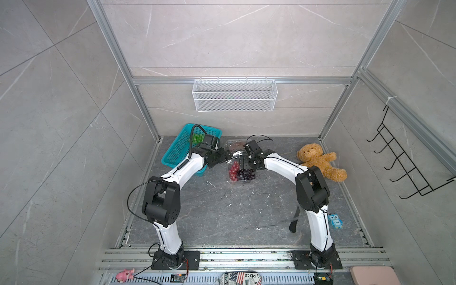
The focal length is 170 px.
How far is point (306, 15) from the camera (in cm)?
72.9
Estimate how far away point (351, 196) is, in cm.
100.1
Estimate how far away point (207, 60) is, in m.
0.863
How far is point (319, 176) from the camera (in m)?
0.573
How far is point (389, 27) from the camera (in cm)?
74.0
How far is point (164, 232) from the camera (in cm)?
54.9
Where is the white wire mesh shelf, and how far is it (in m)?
(209, 97), 0.955 m
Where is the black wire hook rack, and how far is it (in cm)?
(417, 184), 62.4 cm
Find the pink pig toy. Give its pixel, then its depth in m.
(122, 276), 0.694 m
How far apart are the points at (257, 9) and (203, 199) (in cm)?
90.9
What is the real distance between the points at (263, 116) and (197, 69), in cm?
48.7
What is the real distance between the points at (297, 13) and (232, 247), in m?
1.061
